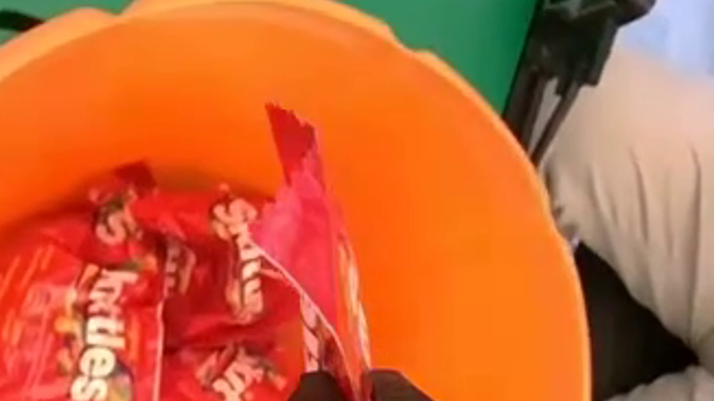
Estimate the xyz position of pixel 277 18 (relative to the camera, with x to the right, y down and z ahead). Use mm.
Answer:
(-18, -39, 157)

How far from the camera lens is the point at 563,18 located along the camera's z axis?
0.385 m

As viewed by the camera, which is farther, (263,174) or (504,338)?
(263,174)

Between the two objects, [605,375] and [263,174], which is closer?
[263,174]

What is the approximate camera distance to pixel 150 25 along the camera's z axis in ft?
0.468

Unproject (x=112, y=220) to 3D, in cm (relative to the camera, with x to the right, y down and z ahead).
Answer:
(-8.6, 0.7, 24.1)

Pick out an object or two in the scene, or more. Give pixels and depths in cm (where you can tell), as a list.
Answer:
- red packet (312, 277)
- bucket (509, 257): 19.6 cm

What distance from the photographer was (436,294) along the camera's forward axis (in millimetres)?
220

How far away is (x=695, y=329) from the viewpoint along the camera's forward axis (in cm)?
78.1

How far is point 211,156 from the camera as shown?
241 mm

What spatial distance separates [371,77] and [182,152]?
8.7 centimetres

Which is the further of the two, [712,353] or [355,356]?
[712,353]

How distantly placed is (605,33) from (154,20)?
10.84 inches

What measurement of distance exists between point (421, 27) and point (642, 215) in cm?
49.7

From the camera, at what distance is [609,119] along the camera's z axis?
2.503 feet

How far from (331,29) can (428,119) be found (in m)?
0.037

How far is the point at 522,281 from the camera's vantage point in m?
0.195

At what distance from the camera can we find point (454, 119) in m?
0.183
